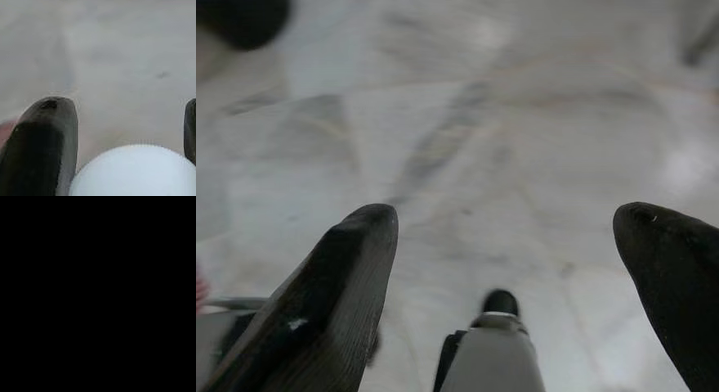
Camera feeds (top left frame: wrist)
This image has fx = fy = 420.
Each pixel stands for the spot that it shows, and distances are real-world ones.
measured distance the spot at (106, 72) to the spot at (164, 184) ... 64.7 cm
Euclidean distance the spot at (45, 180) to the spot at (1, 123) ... 74.7 cm
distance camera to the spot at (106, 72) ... 72.0 cm
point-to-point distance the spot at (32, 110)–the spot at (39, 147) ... 1.5 cm
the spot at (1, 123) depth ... 79.1 cm
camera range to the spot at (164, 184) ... 7.6 cm
